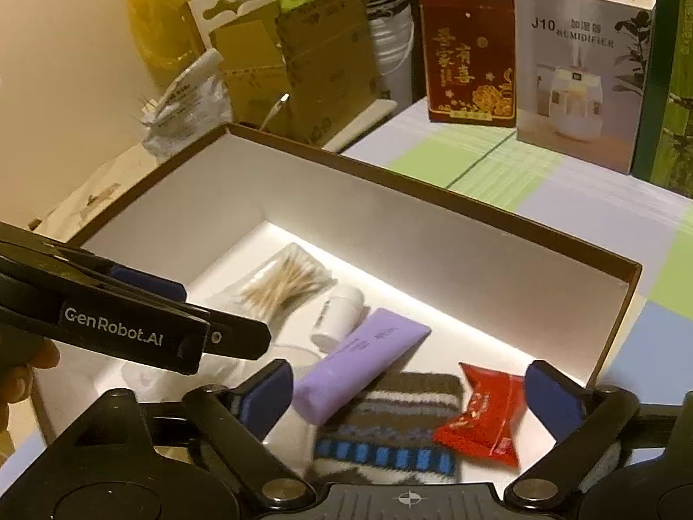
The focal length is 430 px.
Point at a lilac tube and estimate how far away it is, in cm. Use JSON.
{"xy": [360, 365], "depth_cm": 25.8}
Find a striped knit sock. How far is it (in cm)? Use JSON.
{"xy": [393, 434], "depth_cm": 23.1}
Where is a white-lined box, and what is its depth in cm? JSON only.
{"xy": [353, 187], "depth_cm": 27.7}
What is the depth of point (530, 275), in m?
0.227
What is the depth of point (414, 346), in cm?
29.8
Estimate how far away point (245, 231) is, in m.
0.404
